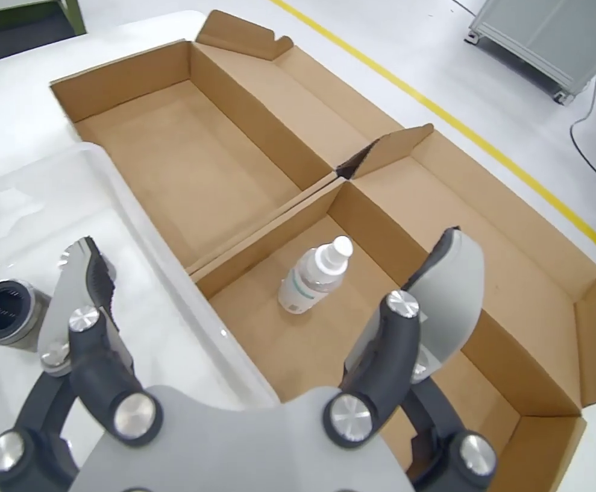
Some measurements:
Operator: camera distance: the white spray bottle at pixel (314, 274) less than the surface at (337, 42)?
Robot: Yes.
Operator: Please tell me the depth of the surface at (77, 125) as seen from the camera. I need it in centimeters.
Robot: 35.0 cm.
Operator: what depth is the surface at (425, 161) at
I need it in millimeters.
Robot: 472 mm.
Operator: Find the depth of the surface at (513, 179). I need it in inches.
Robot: 60.1 in.
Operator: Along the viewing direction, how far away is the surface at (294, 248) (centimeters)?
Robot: 35.4 cm.
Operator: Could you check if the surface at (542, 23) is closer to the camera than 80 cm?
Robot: No.
